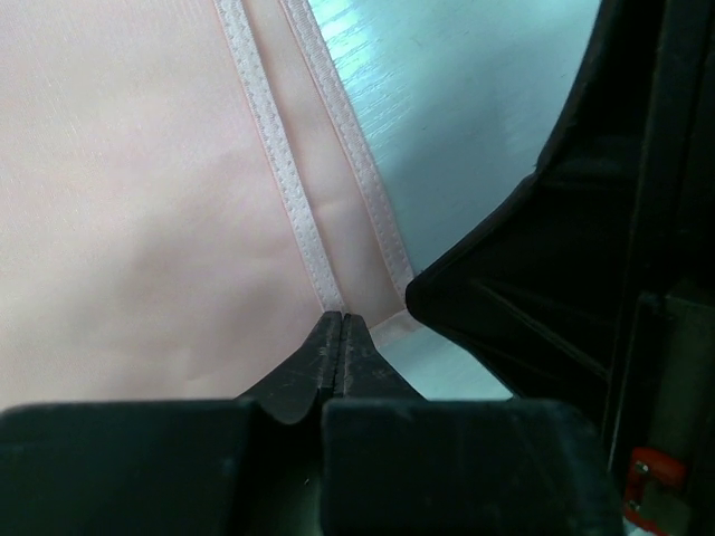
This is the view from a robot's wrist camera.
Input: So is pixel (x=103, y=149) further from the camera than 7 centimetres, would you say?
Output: yep
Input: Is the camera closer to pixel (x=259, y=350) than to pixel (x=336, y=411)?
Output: nope
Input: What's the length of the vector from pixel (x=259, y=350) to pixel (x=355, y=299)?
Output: approx. 3.8 centimetres
